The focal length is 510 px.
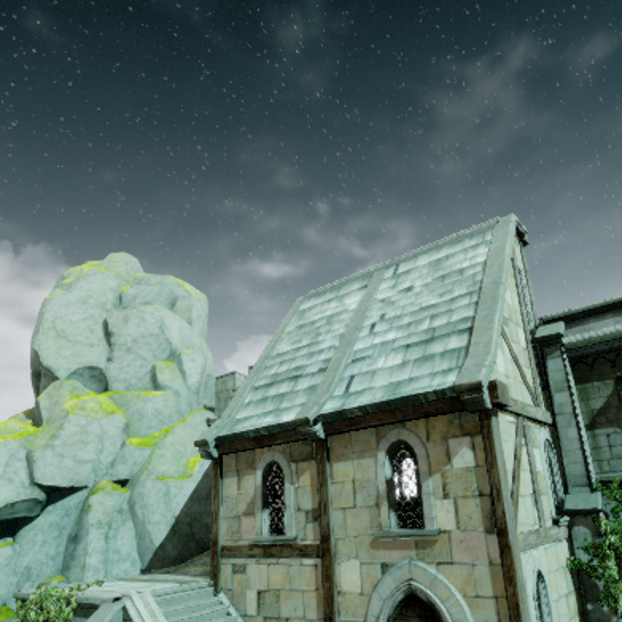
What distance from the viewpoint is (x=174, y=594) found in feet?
41.3

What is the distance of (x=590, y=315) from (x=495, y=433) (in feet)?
19.4

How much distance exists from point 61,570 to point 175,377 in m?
8.54

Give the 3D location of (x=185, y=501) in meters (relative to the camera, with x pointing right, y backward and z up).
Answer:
(-4.58, -18.45, -7.08)

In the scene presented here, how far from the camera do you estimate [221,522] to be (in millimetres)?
14018

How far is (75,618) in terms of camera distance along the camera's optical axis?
12739 mm

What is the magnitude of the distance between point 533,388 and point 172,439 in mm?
14059

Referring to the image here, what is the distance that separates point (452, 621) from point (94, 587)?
35.8 feet

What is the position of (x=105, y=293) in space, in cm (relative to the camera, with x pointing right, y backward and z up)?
(-998, -2577, 70)

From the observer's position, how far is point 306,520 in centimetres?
1215

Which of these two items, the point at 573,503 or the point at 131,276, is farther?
the point at 131,276

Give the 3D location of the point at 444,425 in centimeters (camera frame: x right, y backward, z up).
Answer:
(285, -1049, -247)

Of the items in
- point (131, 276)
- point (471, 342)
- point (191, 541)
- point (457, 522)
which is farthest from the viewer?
point (131, 276)

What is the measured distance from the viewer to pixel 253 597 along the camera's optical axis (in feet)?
41.2

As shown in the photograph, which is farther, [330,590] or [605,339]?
[605,339]

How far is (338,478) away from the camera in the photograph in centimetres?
1188

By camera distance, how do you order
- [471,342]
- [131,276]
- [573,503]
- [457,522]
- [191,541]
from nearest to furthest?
[457,522] < [471,342] < [573,503] < [191,541] < [131,276]

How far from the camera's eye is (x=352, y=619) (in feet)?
34.8

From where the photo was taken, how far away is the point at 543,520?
10.7m

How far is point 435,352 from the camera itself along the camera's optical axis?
11.9 metres

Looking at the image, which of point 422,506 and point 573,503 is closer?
point 422,506

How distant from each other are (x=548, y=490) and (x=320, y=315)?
905cm

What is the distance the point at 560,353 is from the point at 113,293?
2071 cm
